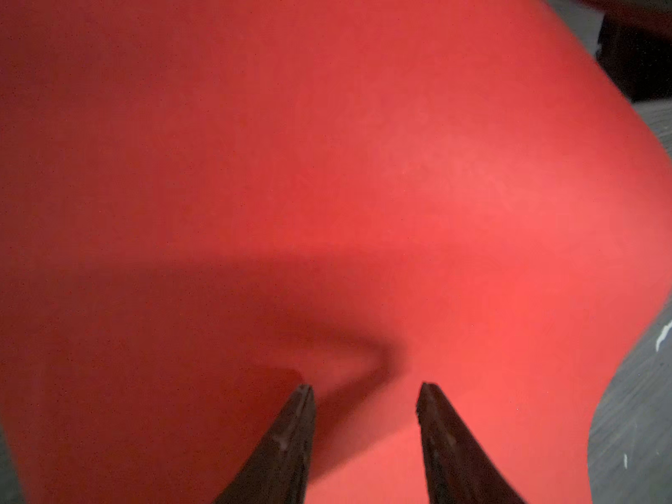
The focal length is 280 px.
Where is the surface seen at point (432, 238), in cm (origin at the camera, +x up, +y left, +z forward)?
(0.4, -3.3, 9.3)

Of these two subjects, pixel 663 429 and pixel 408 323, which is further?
pixel 663 429

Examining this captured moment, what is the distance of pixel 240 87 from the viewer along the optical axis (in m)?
0.076

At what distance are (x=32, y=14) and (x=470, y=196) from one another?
0.121m

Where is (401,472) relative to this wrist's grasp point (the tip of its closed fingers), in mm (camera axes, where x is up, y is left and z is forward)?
(-34, -18, 16)

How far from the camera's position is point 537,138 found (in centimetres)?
9.2

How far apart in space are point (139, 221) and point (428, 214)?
8.3cm

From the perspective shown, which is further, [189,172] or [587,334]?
[587,334]

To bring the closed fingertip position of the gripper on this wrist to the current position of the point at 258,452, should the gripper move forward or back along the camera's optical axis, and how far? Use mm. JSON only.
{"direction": "back", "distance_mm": 28}

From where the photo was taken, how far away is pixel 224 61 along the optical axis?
0.245 ft

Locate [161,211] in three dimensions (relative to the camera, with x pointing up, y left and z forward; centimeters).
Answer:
(1.0, 4.7, 8.0)

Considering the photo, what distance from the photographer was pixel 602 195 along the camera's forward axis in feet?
0.336

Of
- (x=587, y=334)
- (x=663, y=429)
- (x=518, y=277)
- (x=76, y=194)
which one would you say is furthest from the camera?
(x=663, y=429)

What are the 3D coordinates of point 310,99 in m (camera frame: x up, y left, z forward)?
(0.039, 0.007, 0.077)

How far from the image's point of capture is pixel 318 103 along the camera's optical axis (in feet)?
0.254

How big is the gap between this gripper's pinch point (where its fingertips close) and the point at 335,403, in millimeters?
11

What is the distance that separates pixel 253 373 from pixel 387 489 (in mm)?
71

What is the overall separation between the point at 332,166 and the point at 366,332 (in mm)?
56

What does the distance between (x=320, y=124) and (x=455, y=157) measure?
1.69 inches

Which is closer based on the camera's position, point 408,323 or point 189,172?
point 189,172

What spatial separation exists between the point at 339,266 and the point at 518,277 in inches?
2.73

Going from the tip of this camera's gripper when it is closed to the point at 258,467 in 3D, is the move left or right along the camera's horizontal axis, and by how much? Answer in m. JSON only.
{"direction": "left", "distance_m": 0.025}

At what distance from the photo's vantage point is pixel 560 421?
130mm

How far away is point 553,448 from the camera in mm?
131

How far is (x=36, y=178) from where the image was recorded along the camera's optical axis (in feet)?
0.242

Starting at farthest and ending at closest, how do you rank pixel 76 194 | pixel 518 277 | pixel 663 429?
pixel 663 429
pixel 518 277
pixel 76 194

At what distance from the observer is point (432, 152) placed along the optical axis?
0.084 meters
